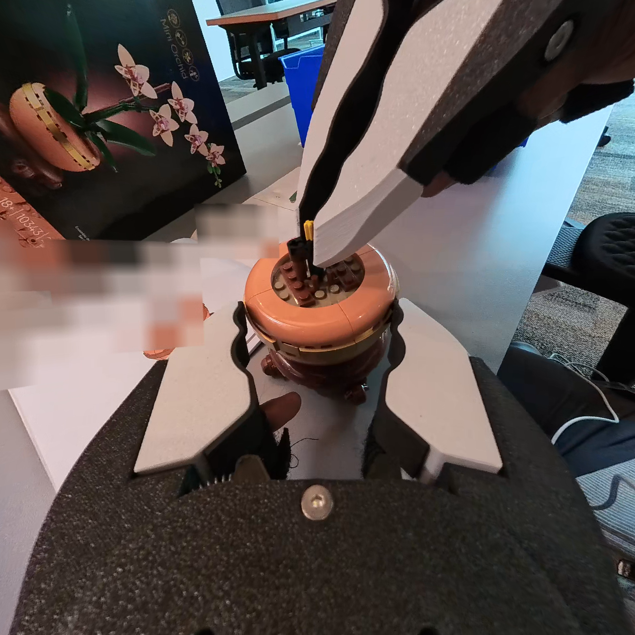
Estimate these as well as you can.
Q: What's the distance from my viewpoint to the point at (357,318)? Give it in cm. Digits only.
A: 11.6
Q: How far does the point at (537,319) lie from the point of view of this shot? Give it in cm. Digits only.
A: 98.9
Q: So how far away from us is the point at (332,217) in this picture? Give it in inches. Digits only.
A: 4.0
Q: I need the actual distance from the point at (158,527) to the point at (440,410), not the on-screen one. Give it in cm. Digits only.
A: 6.6
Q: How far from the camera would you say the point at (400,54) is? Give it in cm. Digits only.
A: 7.9
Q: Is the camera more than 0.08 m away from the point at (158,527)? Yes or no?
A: No.
